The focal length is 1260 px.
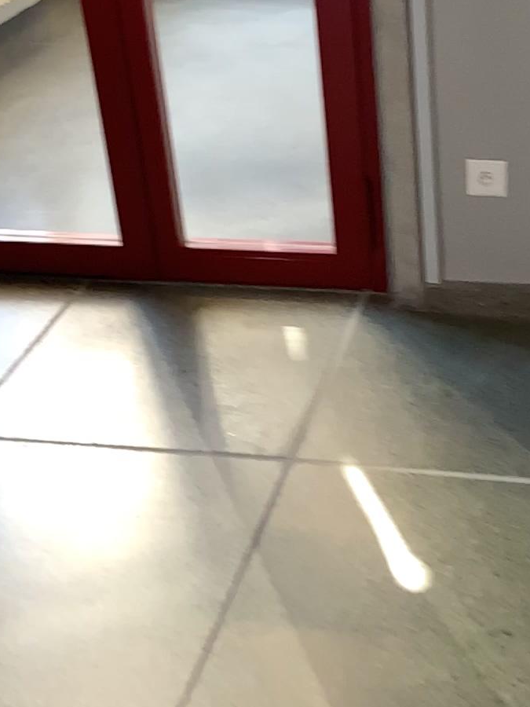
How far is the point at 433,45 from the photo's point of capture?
8.56 ft

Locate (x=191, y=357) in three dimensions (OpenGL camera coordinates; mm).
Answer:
(-166, -7, -2879)

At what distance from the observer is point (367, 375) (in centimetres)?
273

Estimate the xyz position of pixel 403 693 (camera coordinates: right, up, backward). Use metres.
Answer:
(0.21, -0.51, -1.96)

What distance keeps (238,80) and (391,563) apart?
267 cm

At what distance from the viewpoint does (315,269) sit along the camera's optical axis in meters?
3.01

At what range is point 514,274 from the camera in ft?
9.32

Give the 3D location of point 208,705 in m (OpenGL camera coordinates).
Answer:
(-0.08, -0.53, -1.99)

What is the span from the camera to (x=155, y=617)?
85.5 inches

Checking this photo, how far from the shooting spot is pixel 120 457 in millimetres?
2567

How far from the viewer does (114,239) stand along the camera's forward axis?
3.26 m

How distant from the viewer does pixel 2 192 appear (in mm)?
3721

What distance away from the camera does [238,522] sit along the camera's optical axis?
236 cm
